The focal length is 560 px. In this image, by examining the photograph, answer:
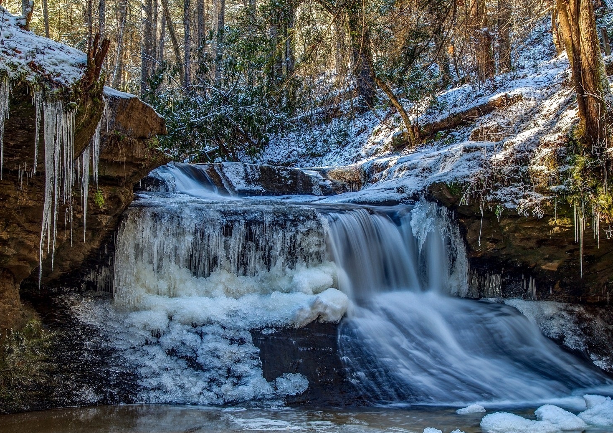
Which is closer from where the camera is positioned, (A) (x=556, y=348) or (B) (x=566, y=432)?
(B) (x=566, y=432)

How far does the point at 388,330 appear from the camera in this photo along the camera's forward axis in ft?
24.5

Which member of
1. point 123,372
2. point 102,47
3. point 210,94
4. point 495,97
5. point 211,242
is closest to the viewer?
point 102,47

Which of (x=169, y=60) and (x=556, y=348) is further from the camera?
(x=169, y=60)

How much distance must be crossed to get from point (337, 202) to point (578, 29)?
429cm

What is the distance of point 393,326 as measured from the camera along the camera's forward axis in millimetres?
7563

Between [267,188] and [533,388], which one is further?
[267,188]

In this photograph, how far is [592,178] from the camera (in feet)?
24.0

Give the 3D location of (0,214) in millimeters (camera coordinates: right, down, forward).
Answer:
(-2972, -17, 5334)

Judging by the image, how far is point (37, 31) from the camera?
2167 centimetres

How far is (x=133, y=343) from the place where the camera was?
644 cm

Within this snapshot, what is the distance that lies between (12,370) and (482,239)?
20.7ft

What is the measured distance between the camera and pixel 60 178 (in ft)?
18.1

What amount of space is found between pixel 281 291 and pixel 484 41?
7.76 metres

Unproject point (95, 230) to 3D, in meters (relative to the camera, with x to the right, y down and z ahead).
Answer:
(-2.59, 0.17, 6.77)

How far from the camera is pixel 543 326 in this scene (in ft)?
26.9

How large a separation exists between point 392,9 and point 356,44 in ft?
9.11

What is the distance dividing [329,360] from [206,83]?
9628mm

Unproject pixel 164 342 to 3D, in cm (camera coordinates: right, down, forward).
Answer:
(-167, 147, 654)

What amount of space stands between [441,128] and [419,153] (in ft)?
3.99

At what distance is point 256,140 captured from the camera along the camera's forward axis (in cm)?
1493

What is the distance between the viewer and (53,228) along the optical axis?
6.02 meters

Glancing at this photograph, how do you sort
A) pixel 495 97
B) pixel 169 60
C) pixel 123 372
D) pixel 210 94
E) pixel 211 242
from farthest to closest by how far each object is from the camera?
pixel 169 60
pixel 210 94
pixel 495 97
pixel 211 242
pixel 123 372
